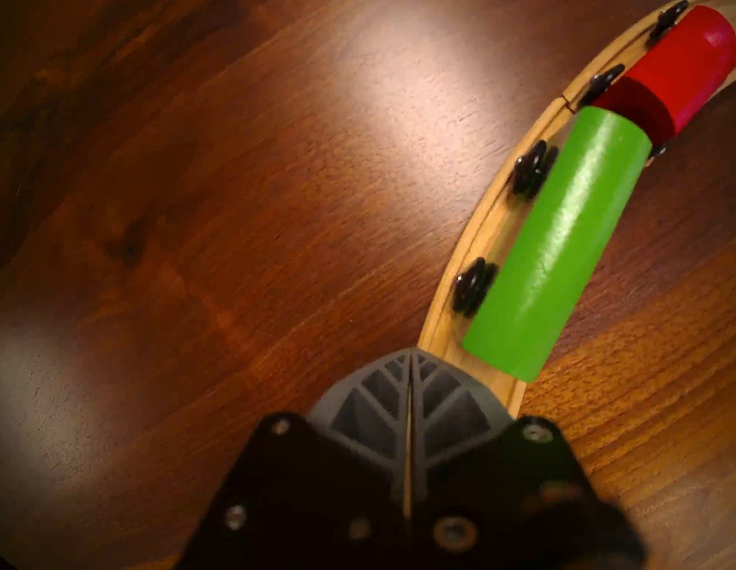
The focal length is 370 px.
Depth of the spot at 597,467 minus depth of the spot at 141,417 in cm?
-2.7
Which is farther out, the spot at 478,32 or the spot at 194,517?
spot at 194,517
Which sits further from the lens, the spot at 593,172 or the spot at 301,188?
spot at 301,188
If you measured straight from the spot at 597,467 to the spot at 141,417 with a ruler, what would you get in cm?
19.1
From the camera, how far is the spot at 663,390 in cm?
12.3
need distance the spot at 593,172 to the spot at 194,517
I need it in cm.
20.4
